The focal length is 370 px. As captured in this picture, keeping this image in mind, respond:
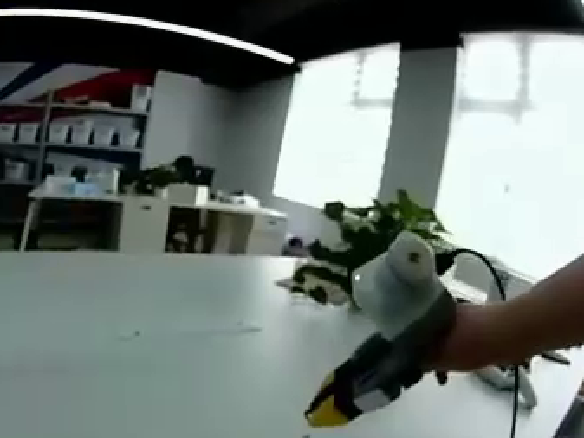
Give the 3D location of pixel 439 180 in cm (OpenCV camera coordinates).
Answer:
(121.8, -36.1, 287.2)

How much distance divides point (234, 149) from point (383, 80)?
278.8 cm

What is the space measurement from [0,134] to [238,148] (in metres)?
3.548

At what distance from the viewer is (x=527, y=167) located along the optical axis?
2.300 metres

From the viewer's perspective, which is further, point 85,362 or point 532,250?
point 532,250

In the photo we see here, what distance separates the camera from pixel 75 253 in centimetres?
100.9

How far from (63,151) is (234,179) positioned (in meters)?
2.592

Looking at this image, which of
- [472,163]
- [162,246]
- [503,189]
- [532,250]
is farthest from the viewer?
[162,246]

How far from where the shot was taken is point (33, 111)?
425.9 centimetres

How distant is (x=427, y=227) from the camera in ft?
3.335

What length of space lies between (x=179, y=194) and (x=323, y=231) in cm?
159.2

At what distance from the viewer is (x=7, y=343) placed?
43.0 cm

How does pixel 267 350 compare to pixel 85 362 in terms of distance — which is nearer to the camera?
pixel 85 362

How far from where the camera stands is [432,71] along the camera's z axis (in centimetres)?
299.9

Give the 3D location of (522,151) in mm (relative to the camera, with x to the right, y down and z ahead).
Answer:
(1730, -603, 2340)

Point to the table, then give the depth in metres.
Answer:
[54,381], 0.382 metres

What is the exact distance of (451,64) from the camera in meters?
2.839

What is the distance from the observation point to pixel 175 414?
393 mm
